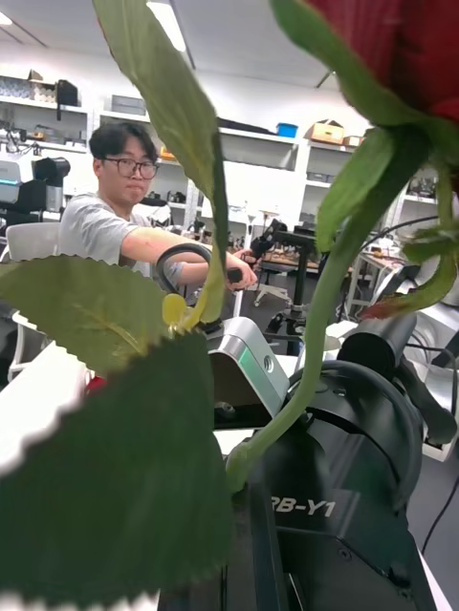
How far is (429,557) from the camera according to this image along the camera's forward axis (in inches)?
57.03

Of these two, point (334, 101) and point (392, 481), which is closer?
point (392, 481)

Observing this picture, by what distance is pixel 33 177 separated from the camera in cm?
201.8

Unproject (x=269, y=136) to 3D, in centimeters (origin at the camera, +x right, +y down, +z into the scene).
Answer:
(56.3, -229.3, 502.8)

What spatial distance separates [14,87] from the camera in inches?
206.38

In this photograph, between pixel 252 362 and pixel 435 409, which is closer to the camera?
pixel 252 362

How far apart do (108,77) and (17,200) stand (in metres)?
4.026

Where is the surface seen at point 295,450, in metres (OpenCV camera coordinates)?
(0.031, 0.066, 0.170)

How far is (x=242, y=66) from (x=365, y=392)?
578.6cm

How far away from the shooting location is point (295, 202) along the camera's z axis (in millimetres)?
3095

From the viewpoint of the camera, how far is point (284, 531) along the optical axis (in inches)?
5.02

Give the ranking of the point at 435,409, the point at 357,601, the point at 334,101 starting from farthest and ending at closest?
the point at 334,101 → the point at 435,409 → the point at 357,601

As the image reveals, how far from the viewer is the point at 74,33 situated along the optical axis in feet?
15.794

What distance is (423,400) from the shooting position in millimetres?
222

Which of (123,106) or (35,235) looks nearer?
(35,235)

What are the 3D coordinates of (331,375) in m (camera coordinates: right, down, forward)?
(0.061, 0.041, 0.221)

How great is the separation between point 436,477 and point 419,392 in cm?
203.7

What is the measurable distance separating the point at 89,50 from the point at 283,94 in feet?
8.945

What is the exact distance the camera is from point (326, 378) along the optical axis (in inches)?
8.67

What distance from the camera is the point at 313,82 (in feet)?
16.444

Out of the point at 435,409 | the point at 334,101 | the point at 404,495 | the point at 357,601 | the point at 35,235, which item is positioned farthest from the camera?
the point at 334,101

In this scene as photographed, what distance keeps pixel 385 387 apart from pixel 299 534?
0.101 metres

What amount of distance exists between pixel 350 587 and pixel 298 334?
1208mm
